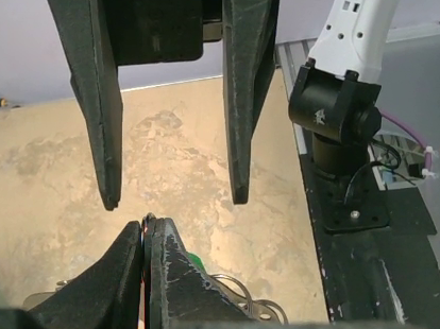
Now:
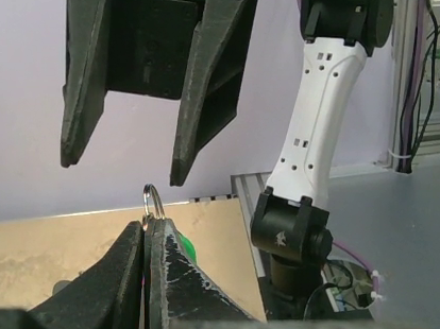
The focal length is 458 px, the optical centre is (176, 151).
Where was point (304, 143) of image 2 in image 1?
[355, 7]
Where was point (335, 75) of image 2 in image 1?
out of view
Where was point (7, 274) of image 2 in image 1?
[47, 156]
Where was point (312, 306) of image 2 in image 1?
[356, 185]
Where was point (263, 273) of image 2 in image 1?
[304, 150]
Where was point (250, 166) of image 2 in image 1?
[296, 31]
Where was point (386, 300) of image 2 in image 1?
[438, 178]
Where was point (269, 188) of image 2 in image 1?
[311, 60]
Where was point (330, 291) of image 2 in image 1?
[376, 169]
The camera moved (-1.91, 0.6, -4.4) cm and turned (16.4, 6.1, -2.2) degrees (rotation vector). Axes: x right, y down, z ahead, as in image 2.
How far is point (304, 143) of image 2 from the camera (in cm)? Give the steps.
Match in image 1: (355, 7)
Lens distortion: small
With the camera's turn undone = (355, 7) rotated by (-16.4, -6.1, 2.2) degrees = (297, 151)
Parallax in y = 151 - 143 = 8 px, too small to triangulate
Estimated depth: about 52.4 cm
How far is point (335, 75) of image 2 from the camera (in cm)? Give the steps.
Match in image 1: out of view, so can't triangulate
Estimated depth: about 51.2 cm
